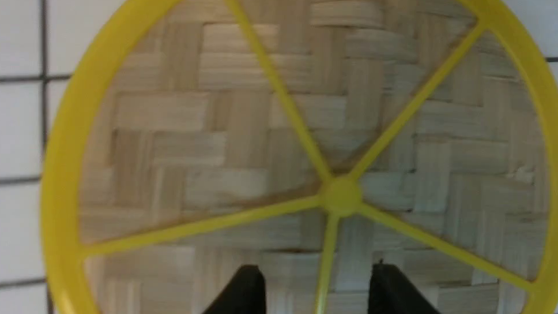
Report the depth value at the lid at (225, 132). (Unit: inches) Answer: 7.7 inches
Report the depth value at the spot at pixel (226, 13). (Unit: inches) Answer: 8.1 inches
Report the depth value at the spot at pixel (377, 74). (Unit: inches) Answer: 7.9 inches
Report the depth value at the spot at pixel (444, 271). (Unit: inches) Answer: 7.8 inches
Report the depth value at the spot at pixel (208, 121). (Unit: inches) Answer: 7.7 inches
